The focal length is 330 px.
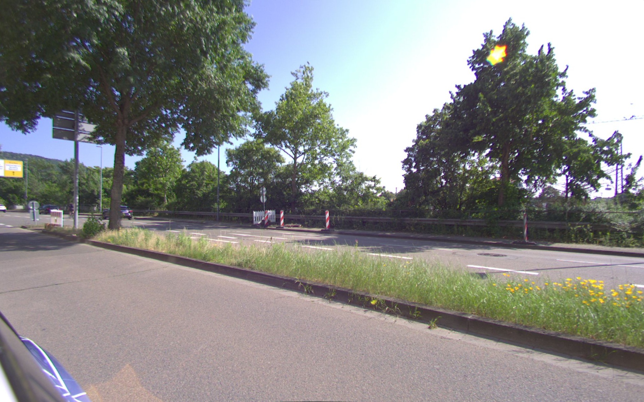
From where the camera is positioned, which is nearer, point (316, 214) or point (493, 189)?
point (493, 189)

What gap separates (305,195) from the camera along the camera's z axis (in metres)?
31.6

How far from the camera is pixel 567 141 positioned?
1575 cm

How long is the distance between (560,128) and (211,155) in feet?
55.0

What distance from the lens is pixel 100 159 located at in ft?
170

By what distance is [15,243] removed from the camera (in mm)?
13605

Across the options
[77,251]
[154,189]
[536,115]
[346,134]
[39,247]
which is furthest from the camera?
[154,189]

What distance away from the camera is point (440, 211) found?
67.5ft

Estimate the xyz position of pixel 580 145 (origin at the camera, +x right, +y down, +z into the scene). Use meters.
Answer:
(12.03, -2.40, 15.28)

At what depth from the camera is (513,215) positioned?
51.9 feet

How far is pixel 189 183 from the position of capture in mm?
39876

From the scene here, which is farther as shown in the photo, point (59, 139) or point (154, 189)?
point (154, 189)

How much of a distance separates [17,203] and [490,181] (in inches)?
3671

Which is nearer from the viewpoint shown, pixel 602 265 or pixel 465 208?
pixel 602 265

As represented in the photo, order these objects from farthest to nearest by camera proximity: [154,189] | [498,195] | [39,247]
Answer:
1. [154,189]
2. [498,195]
3. [39,247]

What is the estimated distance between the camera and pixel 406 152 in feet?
70.1

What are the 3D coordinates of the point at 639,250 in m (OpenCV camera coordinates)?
(11.20, 1.70, 11.63)

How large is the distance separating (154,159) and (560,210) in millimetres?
43897

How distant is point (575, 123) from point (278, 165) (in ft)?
75.4

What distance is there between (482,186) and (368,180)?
7.44 meters

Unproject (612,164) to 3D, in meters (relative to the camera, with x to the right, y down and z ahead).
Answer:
(13.02, -1.53, 14.72)

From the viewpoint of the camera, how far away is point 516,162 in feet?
62.1

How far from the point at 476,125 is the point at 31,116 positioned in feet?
67.9
